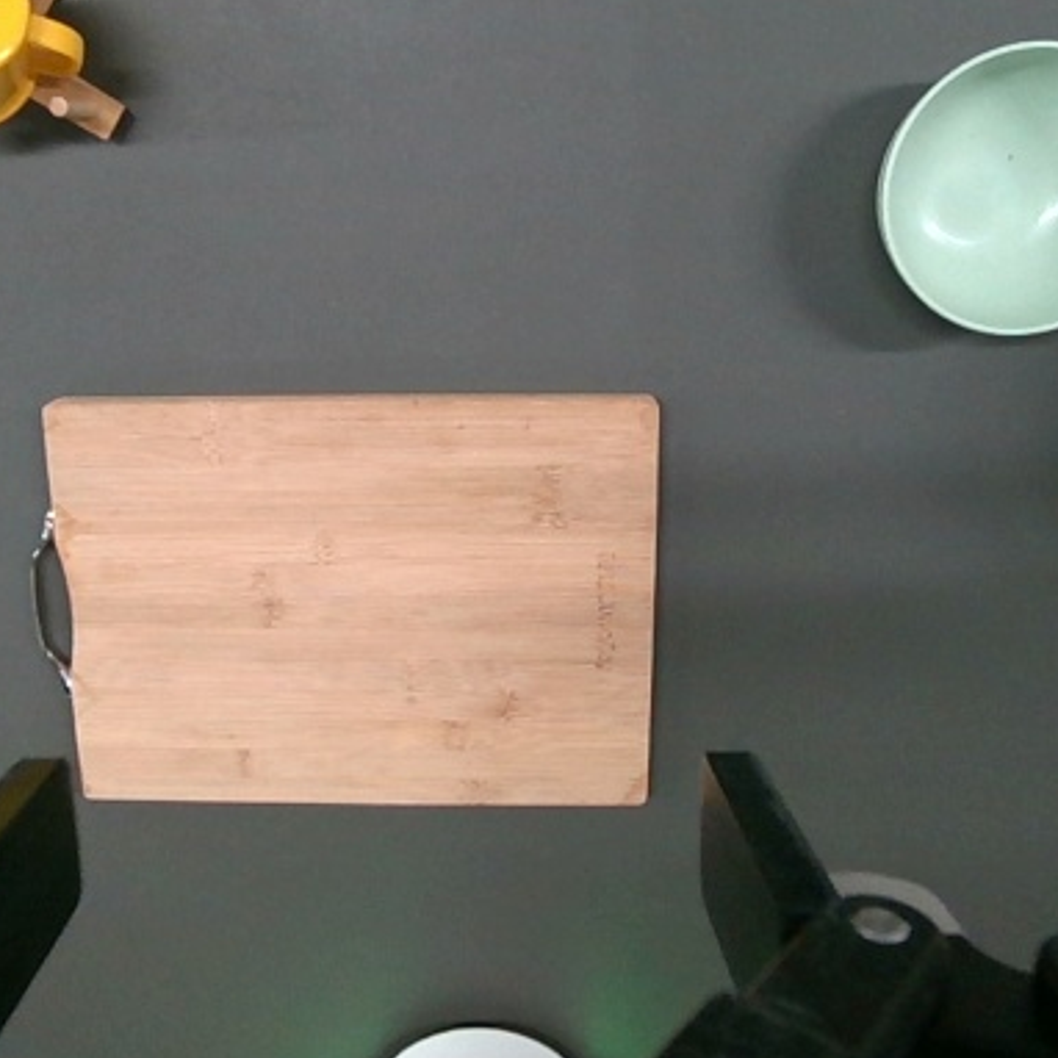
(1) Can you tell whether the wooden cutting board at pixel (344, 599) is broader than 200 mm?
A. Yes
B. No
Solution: A
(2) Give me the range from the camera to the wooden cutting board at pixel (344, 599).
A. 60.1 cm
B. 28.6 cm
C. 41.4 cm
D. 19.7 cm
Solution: A
